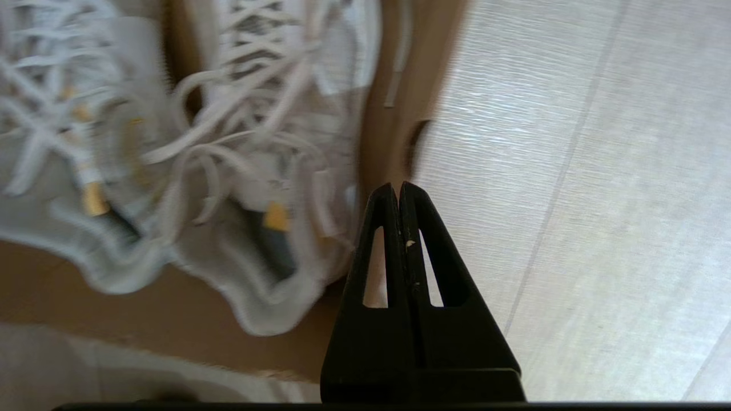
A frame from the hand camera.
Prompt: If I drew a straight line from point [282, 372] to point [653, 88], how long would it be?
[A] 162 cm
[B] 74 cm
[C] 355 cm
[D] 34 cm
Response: [D]

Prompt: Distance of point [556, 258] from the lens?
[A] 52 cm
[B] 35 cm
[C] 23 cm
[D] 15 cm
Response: [B]

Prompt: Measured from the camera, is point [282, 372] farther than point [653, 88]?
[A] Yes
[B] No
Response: [B]

